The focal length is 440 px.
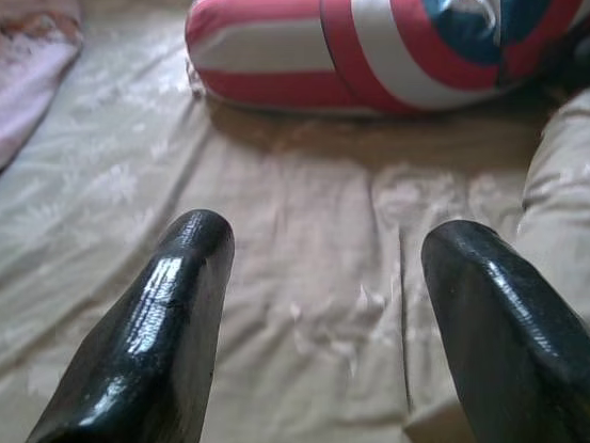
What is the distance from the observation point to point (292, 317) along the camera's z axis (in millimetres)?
437

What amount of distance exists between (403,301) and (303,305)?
0.105m

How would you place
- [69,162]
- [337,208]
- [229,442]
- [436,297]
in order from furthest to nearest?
1. [69,162]
2. [337,208]
3. [229,442]
4. [436,297]

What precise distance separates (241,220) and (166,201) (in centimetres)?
11.1

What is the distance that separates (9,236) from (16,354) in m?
0.183

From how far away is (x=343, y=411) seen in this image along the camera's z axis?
0.369 m

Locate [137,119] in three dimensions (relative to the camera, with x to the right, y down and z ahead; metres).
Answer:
(-0.274, -0.178, 0.744)

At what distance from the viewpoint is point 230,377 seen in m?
0.392

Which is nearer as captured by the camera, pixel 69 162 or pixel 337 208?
pixel 337 208

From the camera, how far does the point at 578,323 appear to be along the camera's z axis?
0.203 feet

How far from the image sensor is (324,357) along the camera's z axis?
40.6cm

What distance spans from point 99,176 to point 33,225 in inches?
4.55

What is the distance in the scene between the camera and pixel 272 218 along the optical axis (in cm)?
55.5

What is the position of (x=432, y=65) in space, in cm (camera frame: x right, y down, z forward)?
(20.0, -22.7, 62.1)

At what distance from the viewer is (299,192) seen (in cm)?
59.4

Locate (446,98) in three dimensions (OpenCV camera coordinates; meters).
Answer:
(0.234, -0.190, 0.661)

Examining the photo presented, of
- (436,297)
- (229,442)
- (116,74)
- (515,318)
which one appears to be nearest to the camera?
(515,318)

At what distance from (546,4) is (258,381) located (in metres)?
0.642

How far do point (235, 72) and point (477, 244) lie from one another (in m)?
0.657

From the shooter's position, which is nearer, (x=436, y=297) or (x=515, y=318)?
(x=515, y=318)

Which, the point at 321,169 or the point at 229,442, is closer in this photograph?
the point at 229,442

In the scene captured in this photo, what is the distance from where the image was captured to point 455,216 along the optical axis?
55.7cm

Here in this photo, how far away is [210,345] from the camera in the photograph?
3.23 inches
